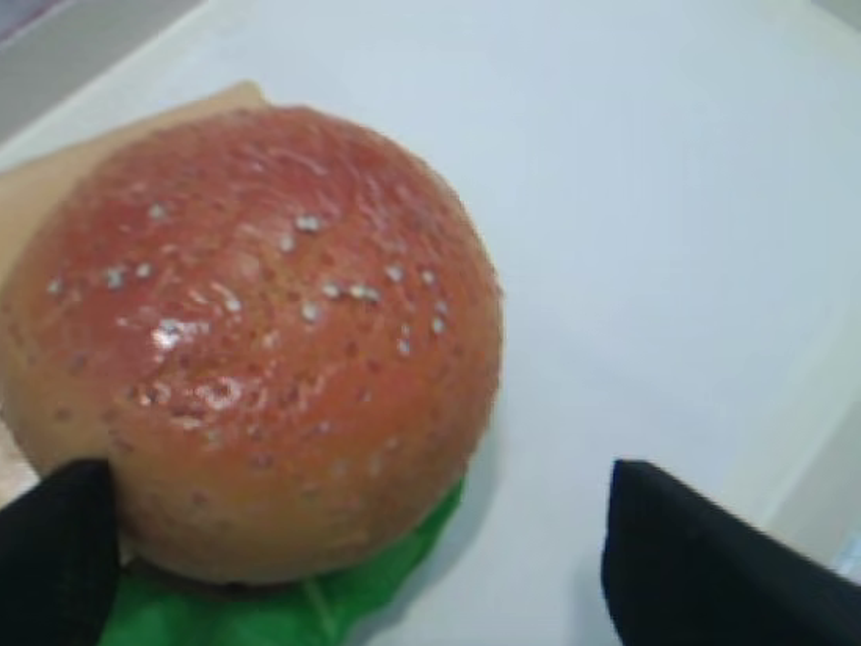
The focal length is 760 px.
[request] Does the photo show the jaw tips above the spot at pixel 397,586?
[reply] Yes.
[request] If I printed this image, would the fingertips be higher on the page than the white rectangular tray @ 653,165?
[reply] No.
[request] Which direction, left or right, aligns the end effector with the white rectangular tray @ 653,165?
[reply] Right.
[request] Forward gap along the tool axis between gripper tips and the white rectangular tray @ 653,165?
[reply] ~13.4 cm.
